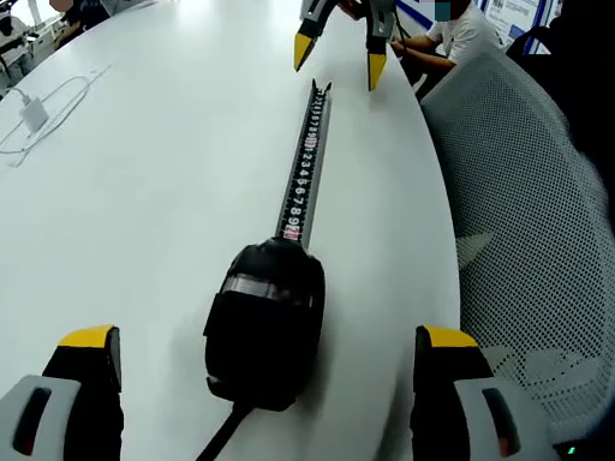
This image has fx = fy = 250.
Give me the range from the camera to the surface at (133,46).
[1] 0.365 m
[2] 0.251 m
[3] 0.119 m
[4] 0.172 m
[1] 0.365 m
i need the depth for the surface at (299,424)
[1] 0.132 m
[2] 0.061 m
[1] 0.132 m
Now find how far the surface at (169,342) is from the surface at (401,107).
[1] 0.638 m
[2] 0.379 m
[2] 0.379 m
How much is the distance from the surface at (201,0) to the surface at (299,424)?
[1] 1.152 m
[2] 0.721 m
[1] 1.152 m
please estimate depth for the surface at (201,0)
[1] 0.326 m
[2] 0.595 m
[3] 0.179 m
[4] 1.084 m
[2] 0.595 m
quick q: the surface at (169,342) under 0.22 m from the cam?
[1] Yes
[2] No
[1] Yes
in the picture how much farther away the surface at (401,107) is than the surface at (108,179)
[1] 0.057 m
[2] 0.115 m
[2] 0.115 m
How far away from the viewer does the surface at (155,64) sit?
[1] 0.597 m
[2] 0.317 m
[2] 0.317 m
